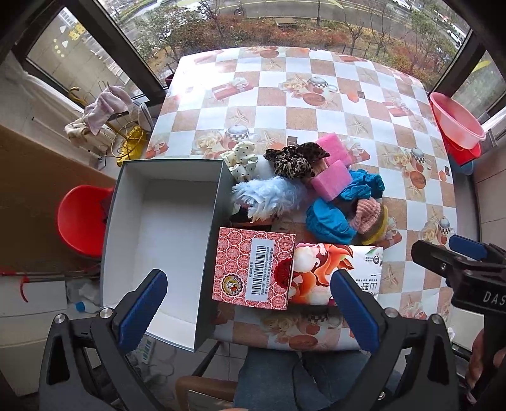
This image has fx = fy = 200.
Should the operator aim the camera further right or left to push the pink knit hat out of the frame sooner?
Left.

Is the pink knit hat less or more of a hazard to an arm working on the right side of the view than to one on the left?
More.

